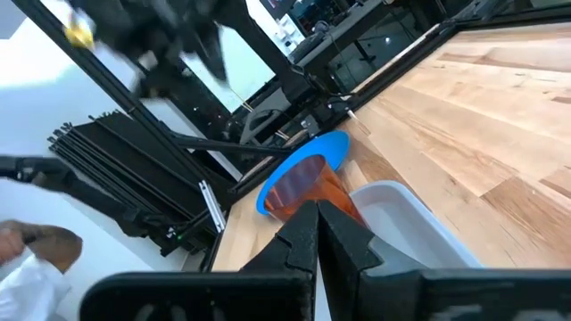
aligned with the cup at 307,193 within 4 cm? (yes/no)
No
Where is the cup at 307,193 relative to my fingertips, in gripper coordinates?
Right by 0.5 cm, down by 7.6 cm and forward by 16.7 cm
